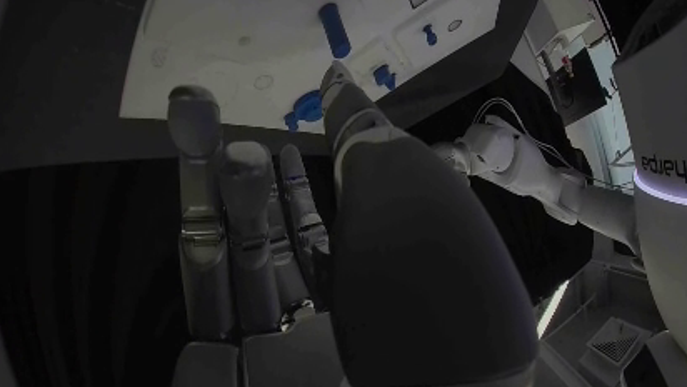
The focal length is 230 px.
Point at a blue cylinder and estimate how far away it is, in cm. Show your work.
Position in the image: (329, 14)
Edges: (326, 6), (344, 58)
Span in pixels = sqrt((344 - 326)^2 + (58 - 6)^2) = 55 px
Physical span: about 3.9 cm
Distance from the camera = focal length * physical span / span in pixels = 230 * 3.9 / 55 = 16.3 cm
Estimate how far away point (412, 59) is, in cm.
32.2
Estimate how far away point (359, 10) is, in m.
0.189
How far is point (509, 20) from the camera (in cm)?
30.8
